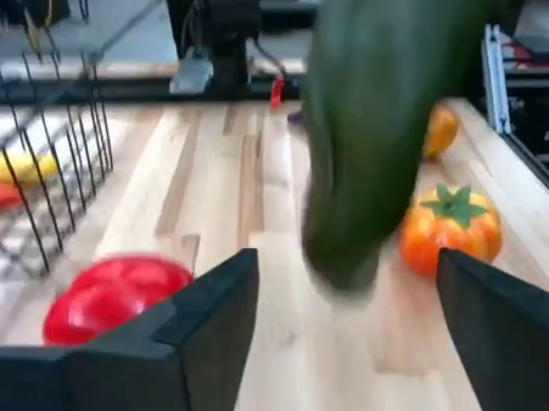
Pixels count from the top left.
By how much, and which way, is the orange tomato at (452, 218) off to the side of the gripper? Round it.
Answer: Right: 9 cm
how far do the fingers have to go forward to get to the orange tomato at (452, 218)
Round it.
Answer: About 17 cm
